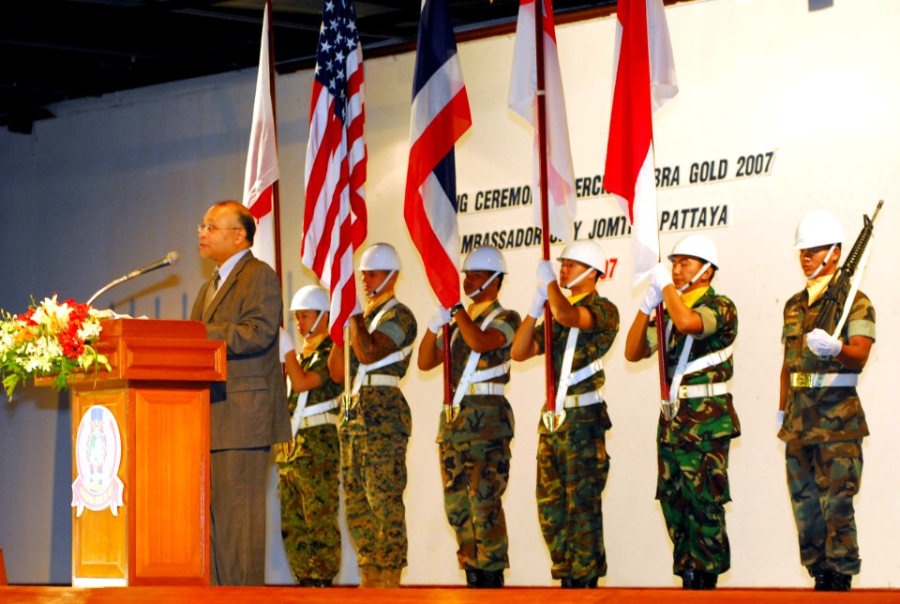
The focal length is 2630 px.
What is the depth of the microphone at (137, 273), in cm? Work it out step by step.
Opposite edges: (87, 300), (179, 254)
Actual size across the line of sight ≈ 40.3 cm
Size in pixels = √((179 − 87)² + (300 − 254)²) = 103 px
Depth = focal length × actual size / size in pixels = 2630 × 40.3 / 103 = 1029.0 cm
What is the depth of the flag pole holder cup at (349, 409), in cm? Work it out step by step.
Opposite edges: (346, 393), (342, 425)
Actual size across the line of sight ≈ 16.4 cm
Size in pixels = √((346 − 342)² + (425 − 393)²) = 32 px
Depth = focal length × actual size / size in pixels = 2630 × 16.4 / 32 = 1347.9 cm
